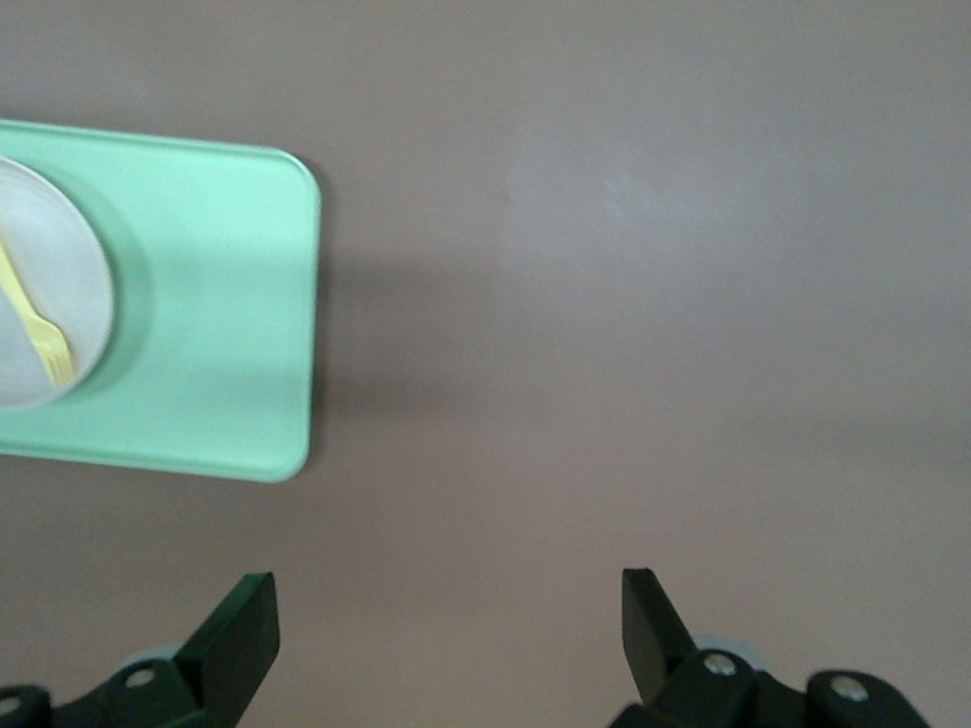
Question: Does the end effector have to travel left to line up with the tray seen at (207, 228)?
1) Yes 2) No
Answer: 1

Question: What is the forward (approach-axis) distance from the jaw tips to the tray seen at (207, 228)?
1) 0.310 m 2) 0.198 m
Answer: 1

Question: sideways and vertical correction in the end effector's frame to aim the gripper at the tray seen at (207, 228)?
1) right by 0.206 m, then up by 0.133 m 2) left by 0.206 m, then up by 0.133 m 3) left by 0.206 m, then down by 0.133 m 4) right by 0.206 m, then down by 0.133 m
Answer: 2

